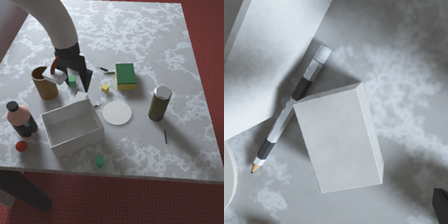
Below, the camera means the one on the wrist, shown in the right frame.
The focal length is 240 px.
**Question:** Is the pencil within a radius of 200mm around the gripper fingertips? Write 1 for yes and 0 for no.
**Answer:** 1

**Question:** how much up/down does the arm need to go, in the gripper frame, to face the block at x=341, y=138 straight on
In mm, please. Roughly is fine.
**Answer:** up 3

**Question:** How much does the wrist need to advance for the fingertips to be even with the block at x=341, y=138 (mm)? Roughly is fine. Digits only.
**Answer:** 46

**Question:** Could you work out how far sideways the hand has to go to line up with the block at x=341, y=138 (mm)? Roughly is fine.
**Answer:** right 3

